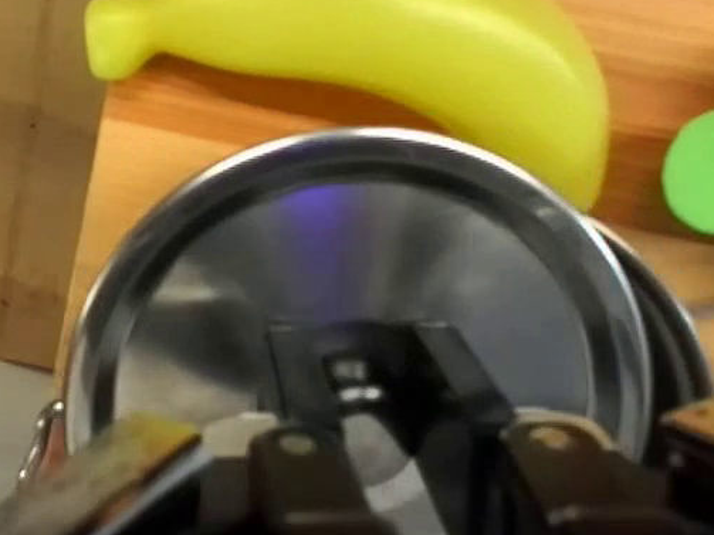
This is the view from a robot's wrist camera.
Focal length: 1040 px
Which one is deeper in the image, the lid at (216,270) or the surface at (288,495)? the lid at (216,270)
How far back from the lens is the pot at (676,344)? 20.0 cm
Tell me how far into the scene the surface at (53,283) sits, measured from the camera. 32.9 cm
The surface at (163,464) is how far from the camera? 11.6 cm
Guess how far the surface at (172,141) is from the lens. 21.5 cm
